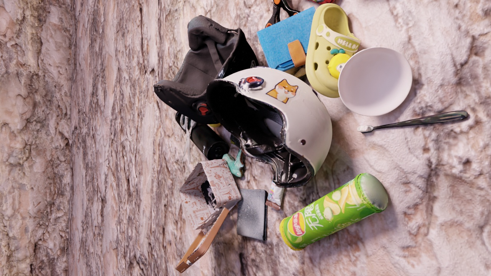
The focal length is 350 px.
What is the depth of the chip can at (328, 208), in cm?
65.6
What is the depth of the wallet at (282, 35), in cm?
73.4
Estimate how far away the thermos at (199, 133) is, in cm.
105.4
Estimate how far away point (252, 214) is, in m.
0.863
